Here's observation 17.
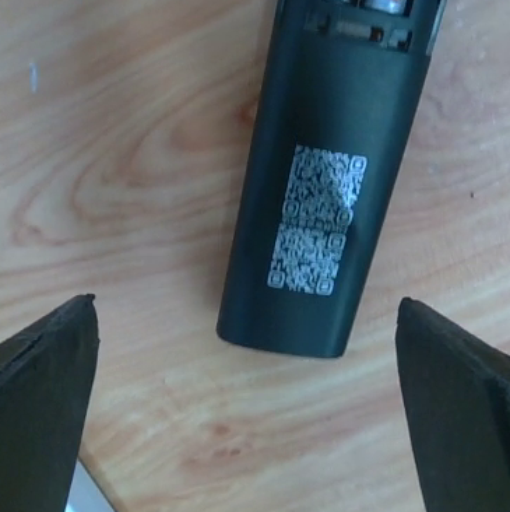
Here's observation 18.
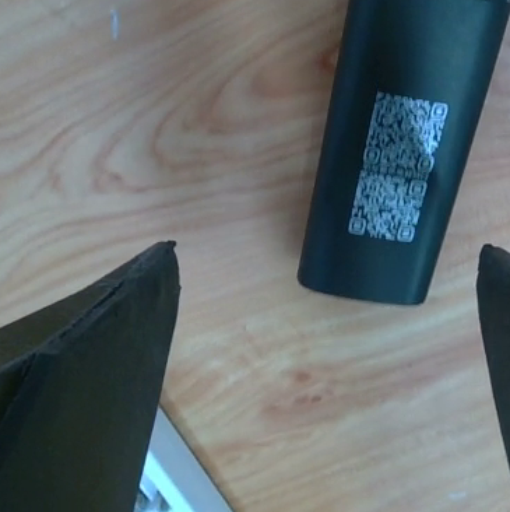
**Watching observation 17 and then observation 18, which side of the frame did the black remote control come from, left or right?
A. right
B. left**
B

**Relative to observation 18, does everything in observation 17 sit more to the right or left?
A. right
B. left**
B

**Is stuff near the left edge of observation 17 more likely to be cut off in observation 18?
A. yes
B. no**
B

